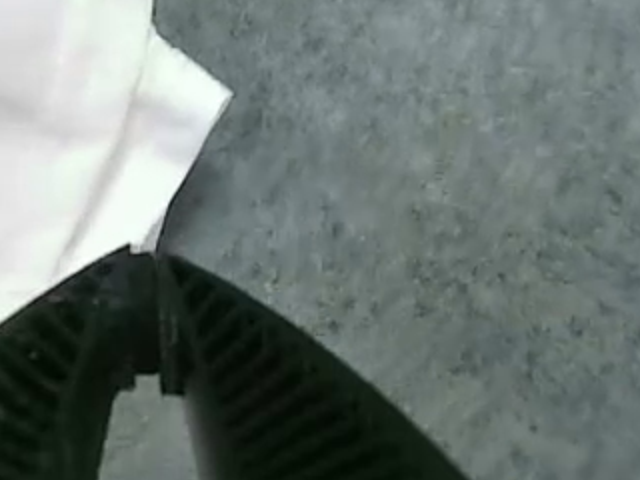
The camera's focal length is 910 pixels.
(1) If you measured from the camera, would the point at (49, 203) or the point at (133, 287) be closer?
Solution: point at (133, 287)
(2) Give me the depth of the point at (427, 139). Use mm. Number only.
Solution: 255
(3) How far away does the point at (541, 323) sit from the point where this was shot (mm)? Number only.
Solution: 267
